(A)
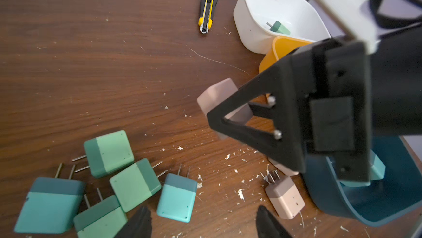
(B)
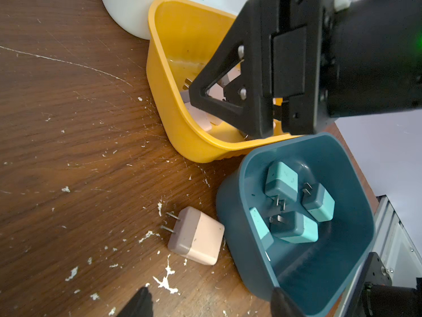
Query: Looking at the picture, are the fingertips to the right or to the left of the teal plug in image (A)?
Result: right
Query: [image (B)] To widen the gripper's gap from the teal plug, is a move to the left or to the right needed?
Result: left
